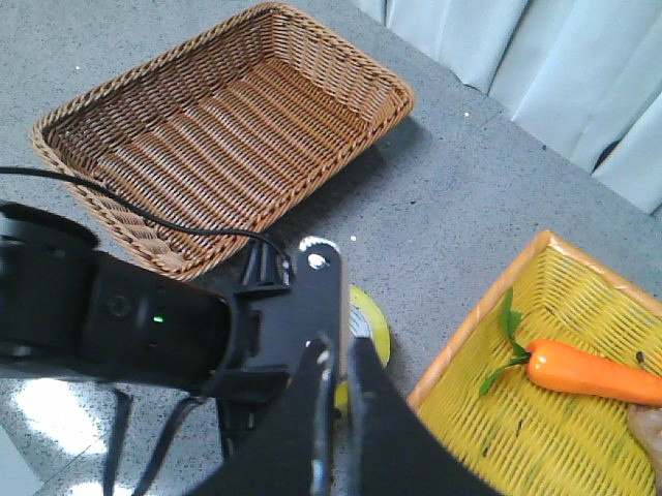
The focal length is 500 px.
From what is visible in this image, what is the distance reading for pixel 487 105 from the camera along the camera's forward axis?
0.649 metres

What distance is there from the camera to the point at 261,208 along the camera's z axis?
52.3 cm

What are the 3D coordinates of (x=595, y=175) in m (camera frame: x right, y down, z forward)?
(0.304, -0.073, 0.596)

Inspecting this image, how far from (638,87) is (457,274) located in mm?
247

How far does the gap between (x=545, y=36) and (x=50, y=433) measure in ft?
2.011

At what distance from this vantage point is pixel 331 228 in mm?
533

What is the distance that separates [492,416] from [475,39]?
0.430 metres

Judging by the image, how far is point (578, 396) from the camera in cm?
44.9

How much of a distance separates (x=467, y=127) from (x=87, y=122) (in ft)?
1.406

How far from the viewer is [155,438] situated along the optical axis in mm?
414

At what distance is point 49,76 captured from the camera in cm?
61.7

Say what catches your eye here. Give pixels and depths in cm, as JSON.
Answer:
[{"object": "tape", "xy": [372, 315], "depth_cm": 43.6}]

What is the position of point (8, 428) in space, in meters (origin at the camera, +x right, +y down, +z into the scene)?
(-0.262, 0.153, 0.409)

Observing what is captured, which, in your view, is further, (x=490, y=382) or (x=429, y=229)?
(x=429, y=229)

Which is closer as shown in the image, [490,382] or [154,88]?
[490,382]

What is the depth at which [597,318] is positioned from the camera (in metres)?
0.467

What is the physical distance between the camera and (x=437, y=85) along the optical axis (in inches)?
26.08

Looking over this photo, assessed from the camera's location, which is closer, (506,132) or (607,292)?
(607,292)
